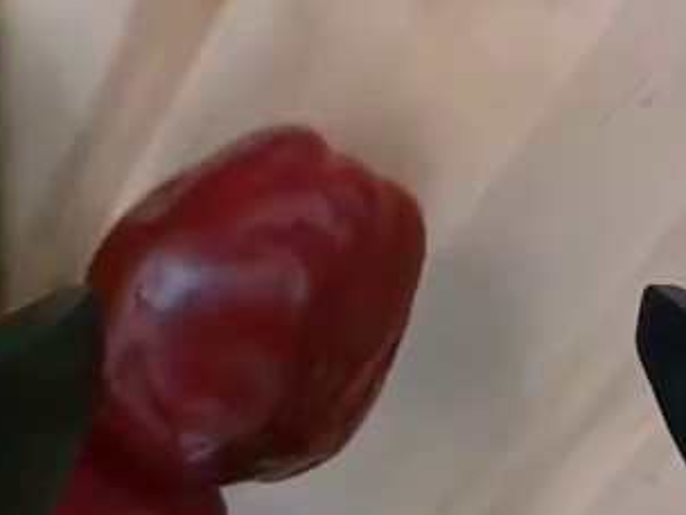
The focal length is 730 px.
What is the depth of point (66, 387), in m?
0.093
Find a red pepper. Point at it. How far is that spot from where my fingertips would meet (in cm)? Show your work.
Where the fingertips would meet: pixel (381, 324), depth ≈ 11.0 cm
Red pepper: pixel (256, 267), depth ≈ 14.0 cm
Forward = object depth - fingertip depth = 14.0 - 11.0 = 3.0 cm
Right of the fingertips ≈ -2.1 cm
Down from the fingertips ≈ -0.5 cm
Total distance = √(forward² + right² + down²) = √(3.0² + (-2.1)² + (-0.5)²) = 3.7 cm
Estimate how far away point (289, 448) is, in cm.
14.7
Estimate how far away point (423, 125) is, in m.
0.194
